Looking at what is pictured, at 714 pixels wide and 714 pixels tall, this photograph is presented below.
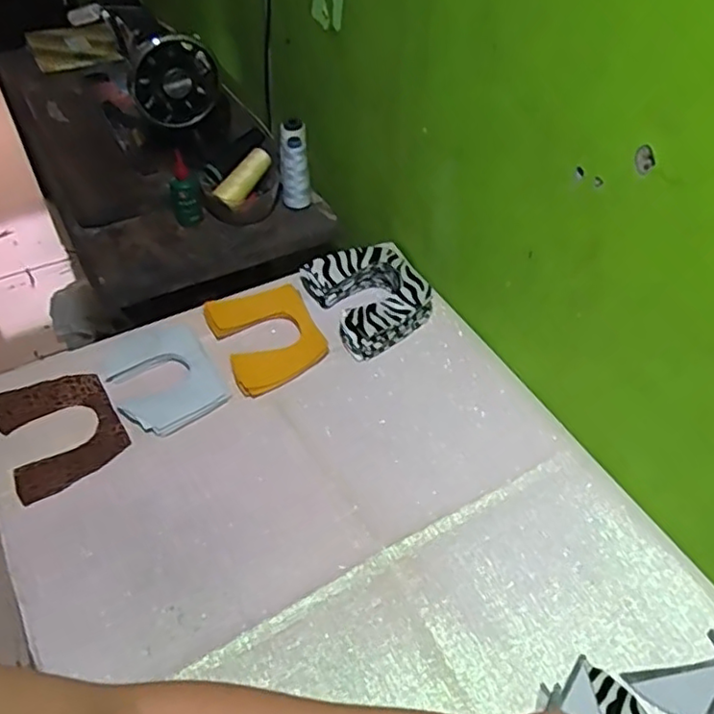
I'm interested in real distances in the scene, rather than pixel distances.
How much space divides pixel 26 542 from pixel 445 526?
0.432m

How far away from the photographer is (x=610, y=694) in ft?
1.847

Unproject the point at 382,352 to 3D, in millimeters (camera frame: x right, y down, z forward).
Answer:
(35, -6, 847)

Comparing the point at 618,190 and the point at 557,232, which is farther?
the point at 557,232

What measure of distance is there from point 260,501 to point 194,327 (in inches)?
10.43

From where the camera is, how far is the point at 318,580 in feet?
2.094

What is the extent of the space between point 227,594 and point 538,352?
445 millimetres

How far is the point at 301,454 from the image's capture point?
74.4 cm

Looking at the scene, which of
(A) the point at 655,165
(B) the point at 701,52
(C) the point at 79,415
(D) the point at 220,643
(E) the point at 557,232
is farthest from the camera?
(C) the point at 79,415

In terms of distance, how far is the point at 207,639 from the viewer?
0.598m

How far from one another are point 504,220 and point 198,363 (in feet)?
1.365

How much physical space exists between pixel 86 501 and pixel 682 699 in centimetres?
61.1

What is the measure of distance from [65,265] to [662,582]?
6.935 feet

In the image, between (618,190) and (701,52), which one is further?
(618,190)

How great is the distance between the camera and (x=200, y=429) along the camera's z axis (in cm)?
76.1

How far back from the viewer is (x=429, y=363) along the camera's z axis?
831 millimetres

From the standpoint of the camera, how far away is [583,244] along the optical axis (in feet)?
2.127

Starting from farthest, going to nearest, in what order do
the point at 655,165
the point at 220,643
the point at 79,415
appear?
the point at 79,415 > the point at 220,643 > the point at 655,165

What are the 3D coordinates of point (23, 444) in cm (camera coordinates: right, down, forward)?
(-38.2, 10.0, 73.5)

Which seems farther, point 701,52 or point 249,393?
point 249,393

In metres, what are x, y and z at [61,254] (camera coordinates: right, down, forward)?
(-1.019, -0.355, 2.218)

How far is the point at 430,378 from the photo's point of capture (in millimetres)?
818

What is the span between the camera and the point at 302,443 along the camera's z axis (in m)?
0.757
